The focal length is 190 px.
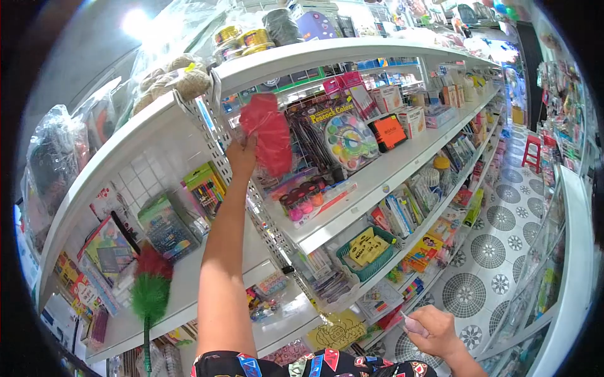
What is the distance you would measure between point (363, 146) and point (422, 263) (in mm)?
751

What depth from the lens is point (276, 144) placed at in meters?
0.47

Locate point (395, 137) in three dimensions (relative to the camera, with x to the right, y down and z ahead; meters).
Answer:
(0.293, -0.227, 0.605)

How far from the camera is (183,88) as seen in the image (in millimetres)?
236

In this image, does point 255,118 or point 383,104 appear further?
point 383,104

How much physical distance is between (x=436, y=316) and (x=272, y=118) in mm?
519

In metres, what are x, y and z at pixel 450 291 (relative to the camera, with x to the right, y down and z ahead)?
(1.072, 0.694, 1.084)

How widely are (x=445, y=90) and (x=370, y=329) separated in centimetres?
151.1

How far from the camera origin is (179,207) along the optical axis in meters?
0.54

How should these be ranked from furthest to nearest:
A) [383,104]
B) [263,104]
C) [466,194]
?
[466,194], [383,104], [263,104]

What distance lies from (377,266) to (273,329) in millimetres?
424

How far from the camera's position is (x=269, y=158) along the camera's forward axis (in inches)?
19.12

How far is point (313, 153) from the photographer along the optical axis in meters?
0.60

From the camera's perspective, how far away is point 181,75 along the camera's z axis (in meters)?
0.22

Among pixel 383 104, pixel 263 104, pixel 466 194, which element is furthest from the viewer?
pixel 466 194

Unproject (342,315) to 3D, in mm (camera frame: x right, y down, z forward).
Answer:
(154, 568, 835)

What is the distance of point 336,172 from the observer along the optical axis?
0.50 meters

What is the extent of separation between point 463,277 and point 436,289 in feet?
0.89

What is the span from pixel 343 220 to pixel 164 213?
0.49 meters

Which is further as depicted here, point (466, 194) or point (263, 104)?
point (466, 194)

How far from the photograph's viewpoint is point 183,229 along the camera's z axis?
0.47 meters

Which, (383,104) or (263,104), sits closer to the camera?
(263,104)

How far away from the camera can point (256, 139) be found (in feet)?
1.38
